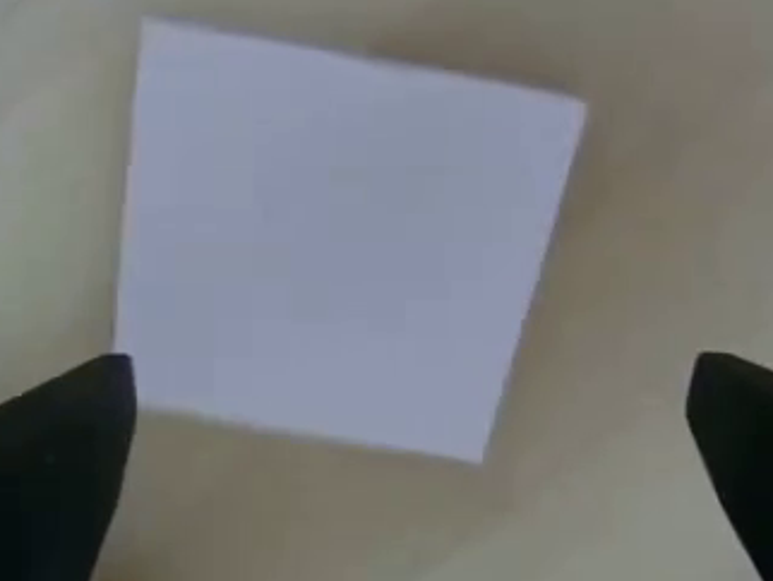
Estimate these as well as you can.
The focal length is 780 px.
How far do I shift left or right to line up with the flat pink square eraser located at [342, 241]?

1 cm to the left

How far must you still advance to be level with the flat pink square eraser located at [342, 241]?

Approximately 4 cm

